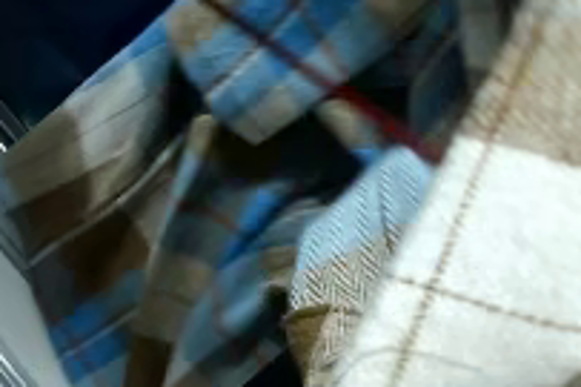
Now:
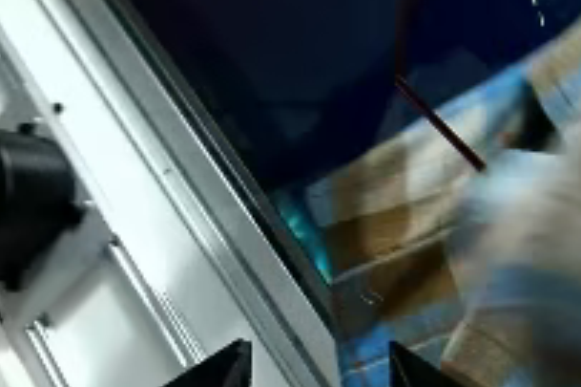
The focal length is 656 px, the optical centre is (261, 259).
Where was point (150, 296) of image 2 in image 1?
out of view
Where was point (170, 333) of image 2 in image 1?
out of view
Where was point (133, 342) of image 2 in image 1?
out of view
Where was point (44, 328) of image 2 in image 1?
out of view
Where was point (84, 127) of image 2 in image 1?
out of view
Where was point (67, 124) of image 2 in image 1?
out of view
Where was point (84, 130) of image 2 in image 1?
out of view
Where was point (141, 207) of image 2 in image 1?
out of view
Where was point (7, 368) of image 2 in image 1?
out of view
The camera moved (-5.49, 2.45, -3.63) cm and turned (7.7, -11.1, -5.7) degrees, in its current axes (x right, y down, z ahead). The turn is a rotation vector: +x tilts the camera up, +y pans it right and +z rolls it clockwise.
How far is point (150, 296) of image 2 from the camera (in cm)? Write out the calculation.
In image 1: out of view, so can't triangulate
Depth by eye ≈ 49.4 cm
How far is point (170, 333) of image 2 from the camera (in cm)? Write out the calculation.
In image 1: out of view, so can't triangulate
Depth by eye ≈ 47.6 cm
